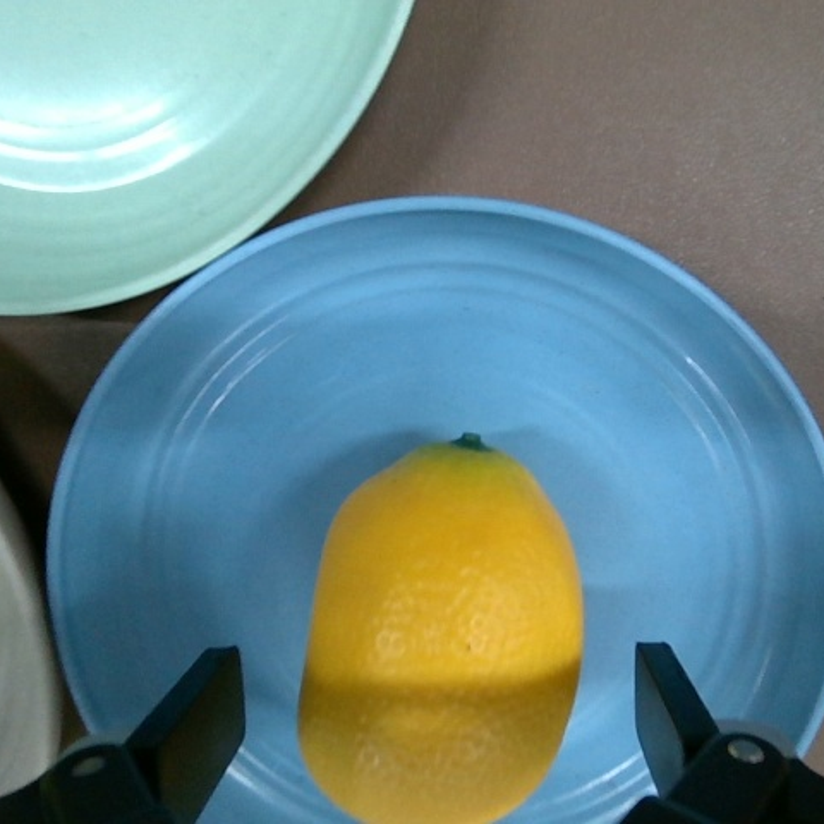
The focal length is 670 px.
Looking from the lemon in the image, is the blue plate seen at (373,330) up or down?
up
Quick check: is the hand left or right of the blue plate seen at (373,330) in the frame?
right
